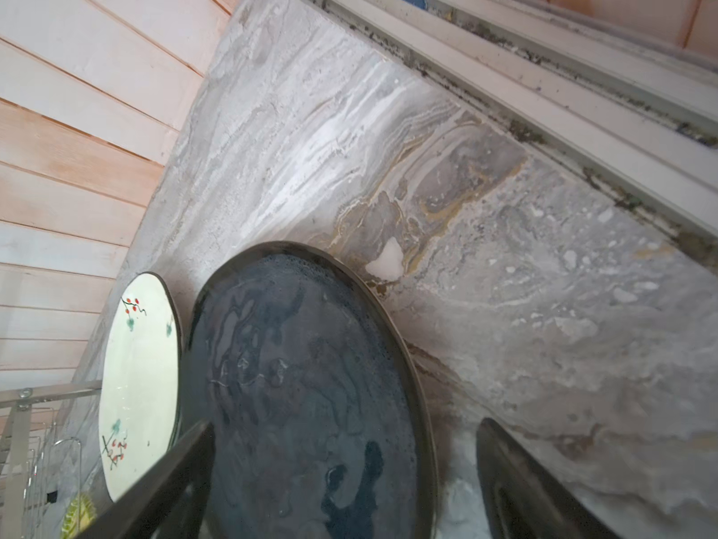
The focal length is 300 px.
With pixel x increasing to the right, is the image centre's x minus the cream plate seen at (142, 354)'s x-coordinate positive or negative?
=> positive
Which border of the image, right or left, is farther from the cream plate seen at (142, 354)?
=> right
